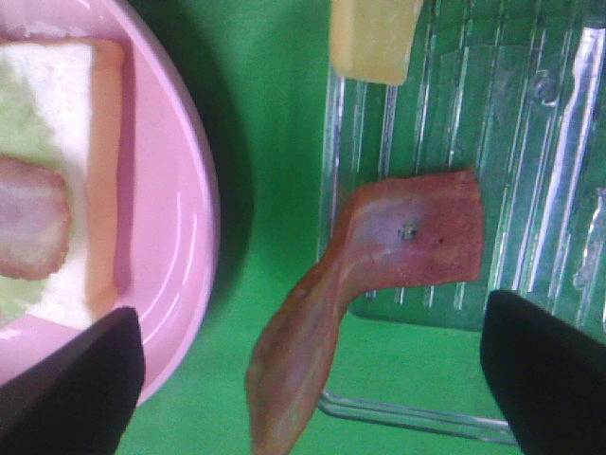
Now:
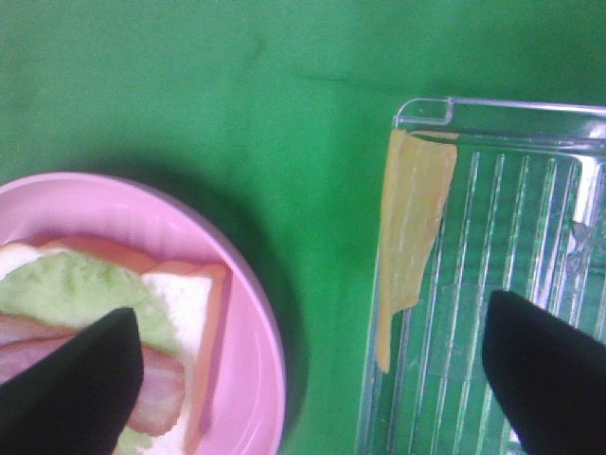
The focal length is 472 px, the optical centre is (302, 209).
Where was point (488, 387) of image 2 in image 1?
[502, 199]
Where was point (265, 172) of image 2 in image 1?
out of view
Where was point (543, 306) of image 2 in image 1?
[589, 71]
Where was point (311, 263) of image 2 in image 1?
[249, 37]
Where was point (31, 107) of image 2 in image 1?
out of view
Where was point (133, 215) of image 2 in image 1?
out of view
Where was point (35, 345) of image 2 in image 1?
out of view
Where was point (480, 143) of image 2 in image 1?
out of view
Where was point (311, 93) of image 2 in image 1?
out of view
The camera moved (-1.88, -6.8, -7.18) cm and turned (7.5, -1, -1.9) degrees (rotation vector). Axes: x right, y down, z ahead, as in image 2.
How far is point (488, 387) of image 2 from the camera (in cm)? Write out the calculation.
In image 1: (502, 199)
Lens distortion: small
Without the rotation = (502, 199) rotated by (-7.5, 1, 1.9) degrees = (512, 268)
Shift in y = 268 - 387 = -119 px
Pixels from centre = 268 - 209 = 59 px
Depth = (focal length * move down - pixels from centre * move ahead) / shift = (472 * (-6.8) - 59 * (-7.18)) / (-119) = (-3209.6 - (-423.62)) / (-119) = -2785.98 / (-119) = 23.4 cm
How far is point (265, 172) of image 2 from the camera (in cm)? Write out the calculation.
In image 1: out of view, so can't triangulate
Depth by eye ~ 24.8 cm
